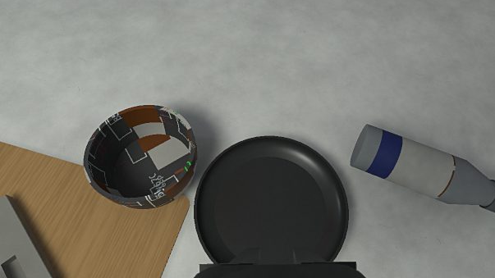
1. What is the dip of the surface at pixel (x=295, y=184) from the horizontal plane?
about 0 degrees
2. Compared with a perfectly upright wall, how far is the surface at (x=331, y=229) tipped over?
about 63 degrees
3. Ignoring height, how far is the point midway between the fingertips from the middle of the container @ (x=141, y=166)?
about 0.154 metres
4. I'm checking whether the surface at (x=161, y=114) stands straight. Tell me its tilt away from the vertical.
about 3 degrees
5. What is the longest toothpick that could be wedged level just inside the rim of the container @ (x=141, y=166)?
about 0.092 metres
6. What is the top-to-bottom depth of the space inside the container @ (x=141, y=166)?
about 0.043 metres
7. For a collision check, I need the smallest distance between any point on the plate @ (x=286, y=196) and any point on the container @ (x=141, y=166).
about 0.008 metres
